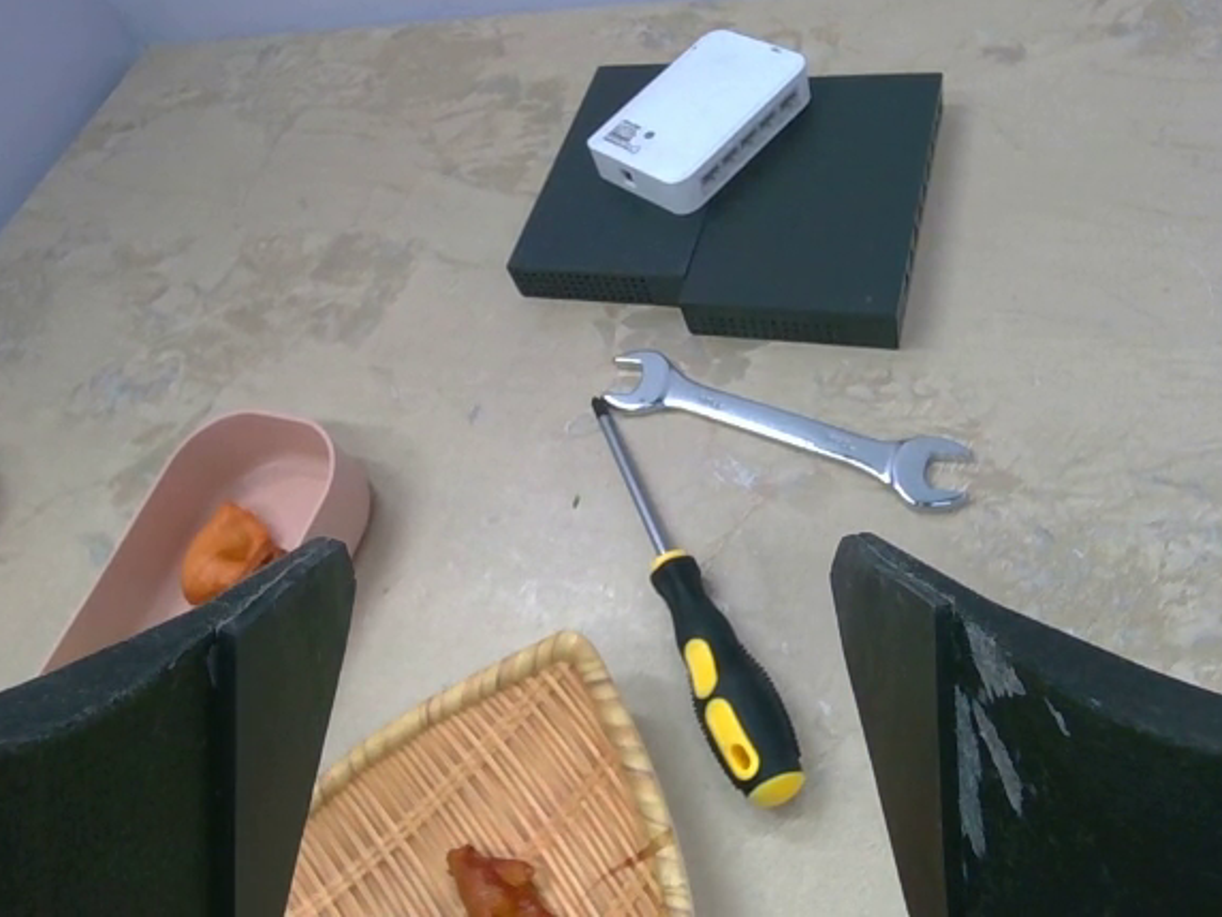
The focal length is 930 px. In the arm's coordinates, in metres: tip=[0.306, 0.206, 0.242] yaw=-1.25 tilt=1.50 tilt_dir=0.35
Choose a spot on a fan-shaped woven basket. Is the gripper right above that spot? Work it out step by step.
Fan-shaped woven basket: at (509, 772)
Going straight down, the gripper lands at: (802, 886)
Error right in the picture ≈ -0.100 m
Error up in the picture ≈ 0.041 m
Picture right, in the arm's axes = (cos(yaw), sin(yaw)) = (cos(-1.25), sin(-1.25)) = (0.315, -0.949)
Picture up, in the arm's axes = (-sin(yaw), cos(yaw)) = (0.949, 0.315)
Move = error right · picture right + error up · picture up = -0.100 · (0.315, -0.949) + 0.041 · (0.949, 0.315) = (0.007, 0.108) m
New position = tip + move = (0.306, 0.206) + (0.007, 0.108) = (0.313, 0.314) m
Length of the move = √(0.007² + 0.108²) = 0.108 m
Lined up (within 0.02 m)? 0.108 ≥ 0.02, so no
